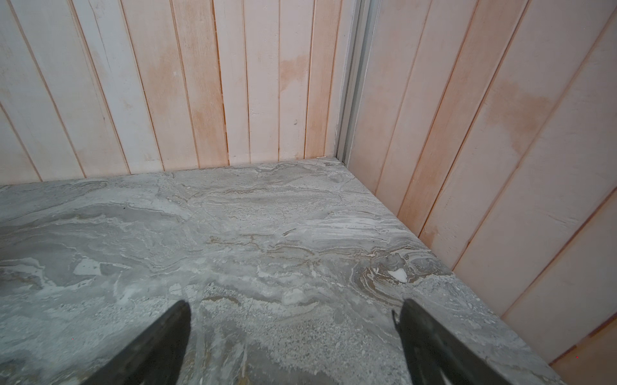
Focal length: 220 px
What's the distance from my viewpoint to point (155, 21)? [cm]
I'd say 36.3 cm.
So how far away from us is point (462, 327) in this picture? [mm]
213 mm.
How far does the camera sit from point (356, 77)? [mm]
461 mm from the camera.
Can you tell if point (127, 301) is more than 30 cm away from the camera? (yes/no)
no
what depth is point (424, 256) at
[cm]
28.5 cm from the camera.
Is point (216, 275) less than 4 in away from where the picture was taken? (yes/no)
no
